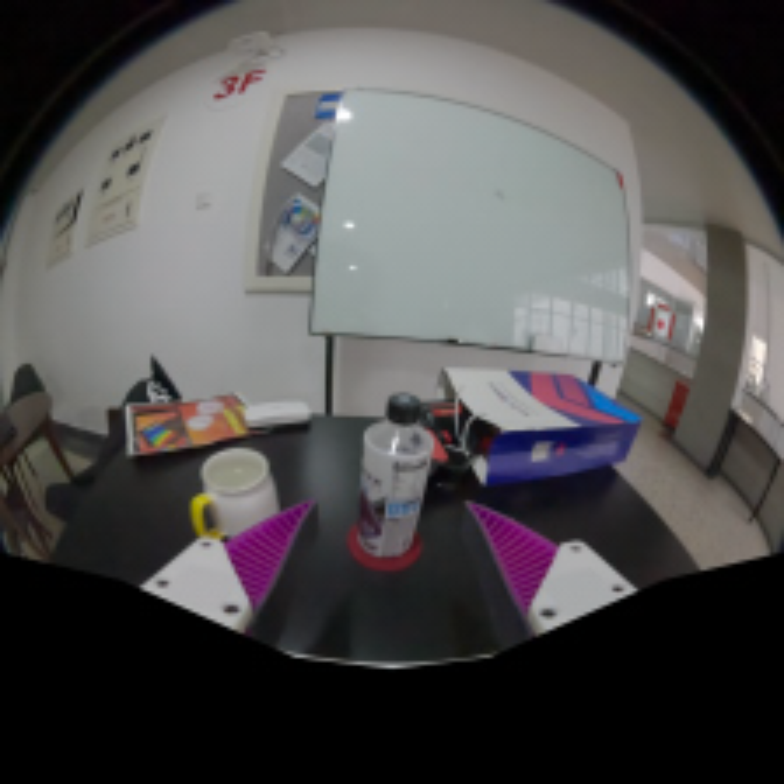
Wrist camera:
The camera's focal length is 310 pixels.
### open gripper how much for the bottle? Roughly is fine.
About 58mm across.

